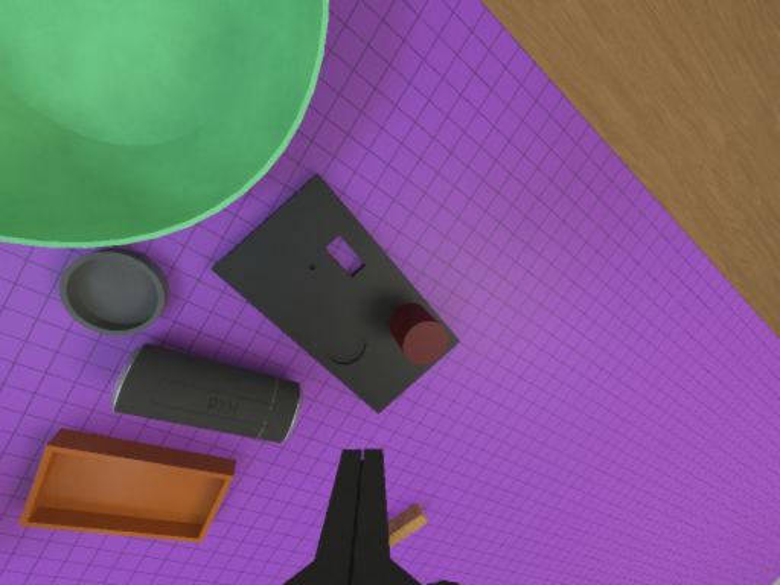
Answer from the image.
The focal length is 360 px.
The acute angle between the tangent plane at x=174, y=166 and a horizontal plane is 41 degrees.
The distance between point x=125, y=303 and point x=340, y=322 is 16.9 cm.
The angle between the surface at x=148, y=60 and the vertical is 90 degrees.
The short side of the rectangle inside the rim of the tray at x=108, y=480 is 7.3 cm.
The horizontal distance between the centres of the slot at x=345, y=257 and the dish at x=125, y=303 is 17.5 cm.
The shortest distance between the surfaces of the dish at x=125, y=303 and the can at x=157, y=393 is 1.0 cm.
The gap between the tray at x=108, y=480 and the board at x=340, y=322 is 13.0 cm.
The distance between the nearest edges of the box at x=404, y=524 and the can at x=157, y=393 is 20.7 cm.
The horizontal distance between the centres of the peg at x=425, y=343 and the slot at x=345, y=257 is 9.1 cm.
